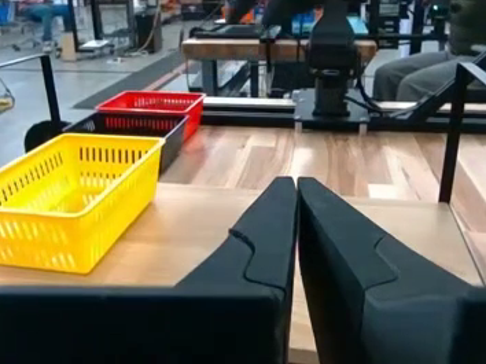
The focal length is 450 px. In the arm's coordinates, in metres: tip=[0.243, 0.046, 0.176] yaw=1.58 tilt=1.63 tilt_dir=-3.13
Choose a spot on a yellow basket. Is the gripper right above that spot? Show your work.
Yellow basket: pixel (70, 199)
Going straight down, the gripper lands: below the picture
Offset right in the picture: about -0.202 m
Offset up in the picture: about 0.296 m
Picture right, in the arm's axes = (cos(yaw), sin(yaw)) = (cos(1.58), sin(1.58)) = (-0.009, 1.000)
Picture up, in the arm's axes = (-sin(yaw), cos(yaw)) = (-1.000, -0.009)
Move = offset right * picture right + offset up * picture up = -0.202 * (-0.009, 1.000) + 0.296 * (-1.000, -0.009) = (-0.294, -0.205) m
Target = tip + move = (0.243, 0.046) + (-0.294, -0.205) = (-0.051, -0.159) m
Length of the move = sqrt((-0.294)^2 + (-0.205)^2) = 0.358 m
Lined up (within 0.02 m)? 0.358 >= 0.02, so no
